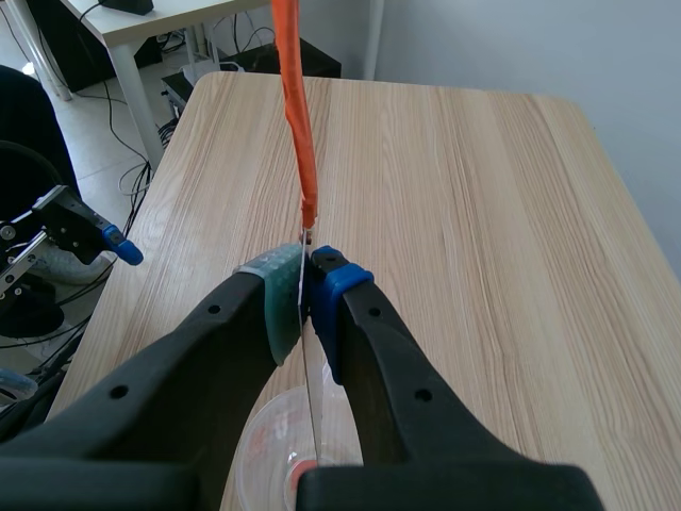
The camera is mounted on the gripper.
The spot at (476,129) is at a depth of 59.4 centimetres.
The spot at (455,340) appears at a camera distance of 39.1 centimetres.
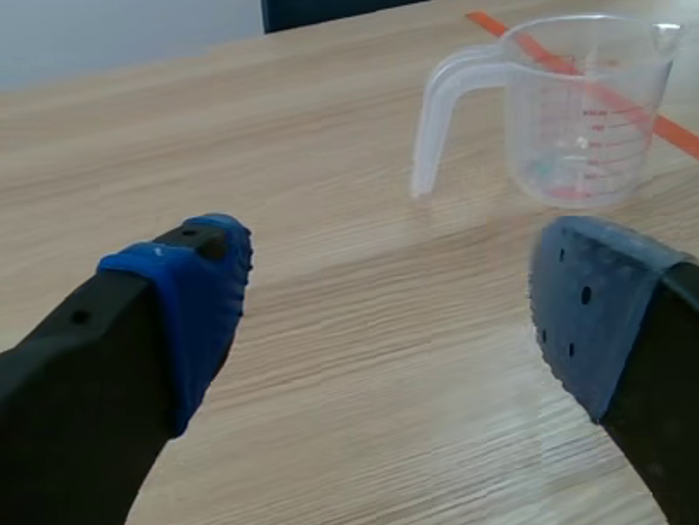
The spot at (444,239) is at a depth of 38.1 centimetres.
The spot at (59,145) appears at a camera distance of 52.2 centimetres.
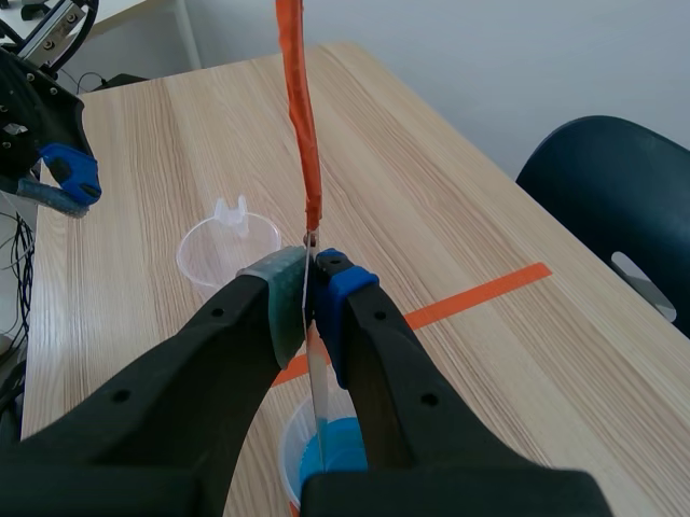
The spot at (288,311) is at a depth of 11.2 centimetres.
The spot at (594,296) appears at a camera distance of 44.3 centimetres.
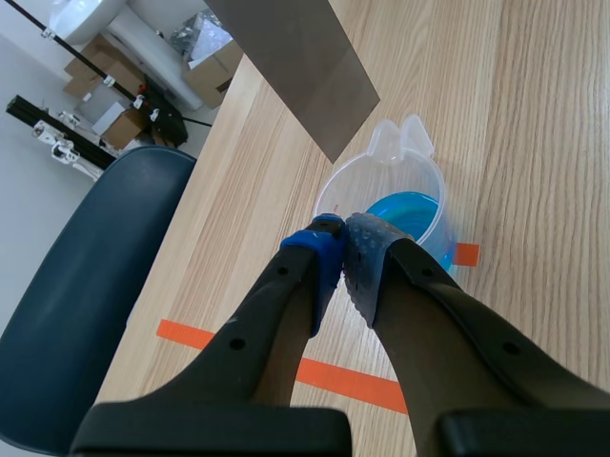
The spot at (41,205) is at a depth of 160.0 centimetres.
The spot at (137,315) appears at a camera distance of 47.3 centimetres.
